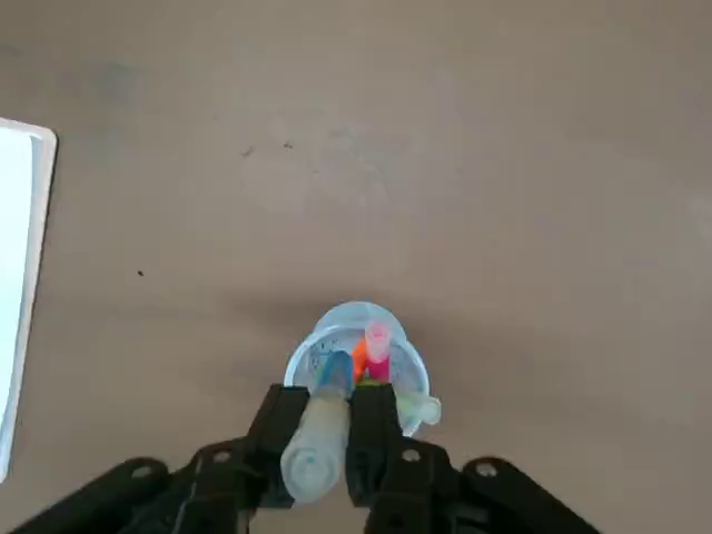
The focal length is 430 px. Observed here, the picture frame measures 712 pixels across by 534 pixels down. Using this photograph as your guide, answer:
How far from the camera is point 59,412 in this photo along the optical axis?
367 mm

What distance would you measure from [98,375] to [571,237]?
0.411m

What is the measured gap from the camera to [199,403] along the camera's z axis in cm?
36.5

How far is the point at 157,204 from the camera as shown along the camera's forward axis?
349 mm

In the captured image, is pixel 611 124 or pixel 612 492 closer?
pixel 611 124

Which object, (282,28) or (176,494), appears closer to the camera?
(176,494)

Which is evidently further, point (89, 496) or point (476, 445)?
point (476, 445)

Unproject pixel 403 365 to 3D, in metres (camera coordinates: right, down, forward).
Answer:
(0.028, 0.059, 0.271)

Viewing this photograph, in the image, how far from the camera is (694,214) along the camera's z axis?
345 millimetres

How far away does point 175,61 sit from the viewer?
338 millimetres

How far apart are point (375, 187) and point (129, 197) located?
7.88 inches

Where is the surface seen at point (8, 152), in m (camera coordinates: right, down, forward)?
(-0.282, -0.095, 0.342)

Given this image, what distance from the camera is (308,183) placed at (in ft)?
1.135

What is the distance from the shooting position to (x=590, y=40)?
333 mm

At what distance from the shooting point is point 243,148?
0.344 metres

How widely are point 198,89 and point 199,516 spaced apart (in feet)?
1.105

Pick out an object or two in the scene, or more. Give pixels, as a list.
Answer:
- blue pen (332,373)
